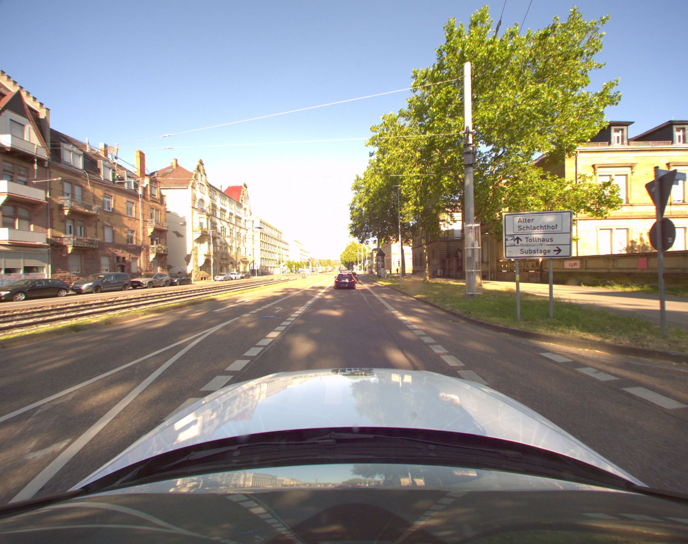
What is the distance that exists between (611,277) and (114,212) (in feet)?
146

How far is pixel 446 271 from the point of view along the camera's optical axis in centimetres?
3587

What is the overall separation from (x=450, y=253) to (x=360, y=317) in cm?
2992

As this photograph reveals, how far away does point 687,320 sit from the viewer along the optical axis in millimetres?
6059

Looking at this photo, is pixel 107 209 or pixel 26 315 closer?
pixel 26 315

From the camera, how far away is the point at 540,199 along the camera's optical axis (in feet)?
46.1

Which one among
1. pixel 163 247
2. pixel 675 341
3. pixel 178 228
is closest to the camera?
pixel 675 341

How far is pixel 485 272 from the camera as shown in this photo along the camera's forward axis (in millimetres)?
25591

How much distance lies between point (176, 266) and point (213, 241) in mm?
8324

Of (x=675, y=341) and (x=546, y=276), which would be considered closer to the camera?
(x=675, y=341)

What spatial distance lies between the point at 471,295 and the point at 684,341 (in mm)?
6710

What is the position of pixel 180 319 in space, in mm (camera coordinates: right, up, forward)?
(-5415, -1572, 8281)

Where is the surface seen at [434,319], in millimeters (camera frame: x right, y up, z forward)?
(2762, -1556, 8329)

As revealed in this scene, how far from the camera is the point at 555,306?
8.60 metres

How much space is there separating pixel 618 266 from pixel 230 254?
203 feet

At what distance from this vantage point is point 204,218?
151ft

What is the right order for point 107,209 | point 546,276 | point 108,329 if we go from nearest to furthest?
point 108,329 < point 546,276 < point 107,209

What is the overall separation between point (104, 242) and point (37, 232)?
20.1 ft

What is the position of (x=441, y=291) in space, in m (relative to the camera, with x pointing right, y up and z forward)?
(5.60, -1.26, 15.59)

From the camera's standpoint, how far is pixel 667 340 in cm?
457

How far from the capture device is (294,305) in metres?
11.8

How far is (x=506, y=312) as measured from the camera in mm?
7744

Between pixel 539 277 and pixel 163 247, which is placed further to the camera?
pixel 163 247
